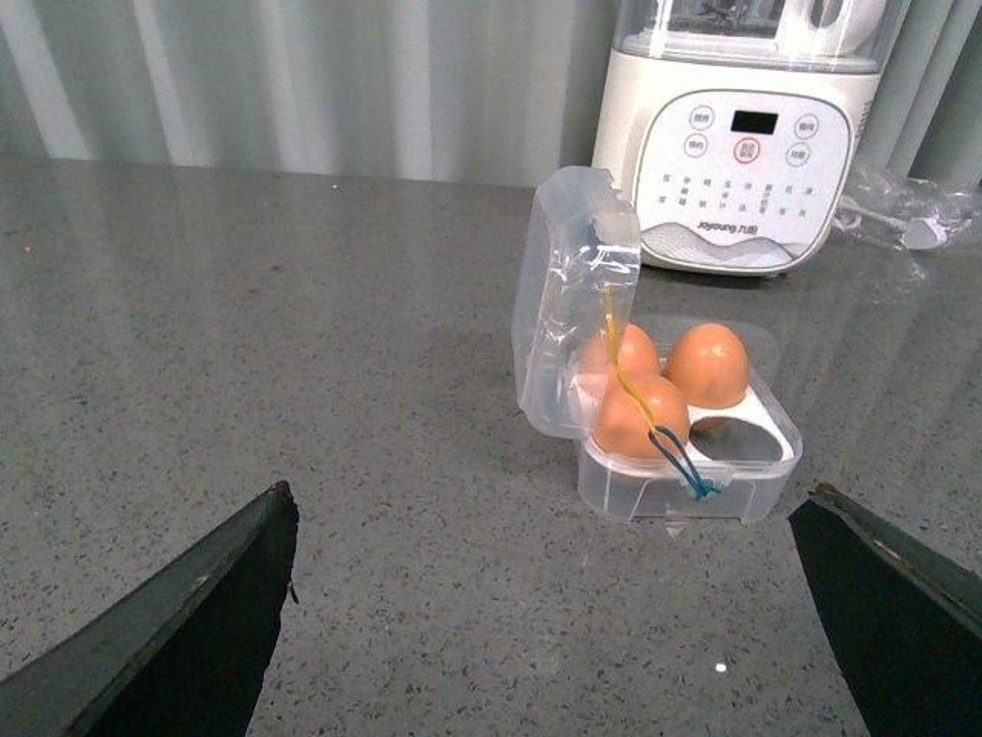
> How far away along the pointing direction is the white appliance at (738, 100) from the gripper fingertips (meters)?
0.397
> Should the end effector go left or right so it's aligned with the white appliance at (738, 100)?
right
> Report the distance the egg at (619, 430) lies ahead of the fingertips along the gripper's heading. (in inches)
5.4
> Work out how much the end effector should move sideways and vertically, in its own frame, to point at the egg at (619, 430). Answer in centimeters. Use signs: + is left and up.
[-4.6, -8.1]
